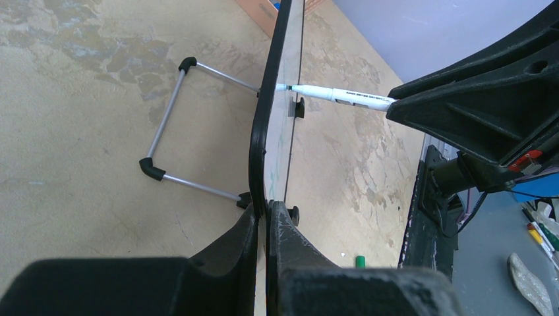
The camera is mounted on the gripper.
Question: closer one? the surface at [6, 193] / the surface at [181, 127]
Answer: From the camera's viewpoint, the closer of the surface at [6, 193] and the surface at [181, 127] is the surface at [6, 193].

Question: Depth to the surface at [169, 51], please.
Answer: The camera depth at the surface at [169, 51] is 13.1 inches.

Question: i need the depth for the surface at [199, 149]
Answer: The surface at [199, 149] sits 11.9 inches from the camera.

Question: Tell me the distance between the surface at [199, 149] and the surface at [480, 207].
Answer: Straight-line distance, the surface at [199, 149] to the surface at [480, 207]: 26.3 inches.

Question: Taking 10 inches as the threshold, is the surface at [480, 207] beyond it from the camera? True or false?
Answer: true

Question: Depth of the surface at [161, 243] from the viewer?
Answer: From the lens, the surface at [161, 243] is about 9.6 inches away.

Question: Range to the surface at [171, 158]?
Answer: The camera depth at the surface at [171, 158] is 11.0 inches.

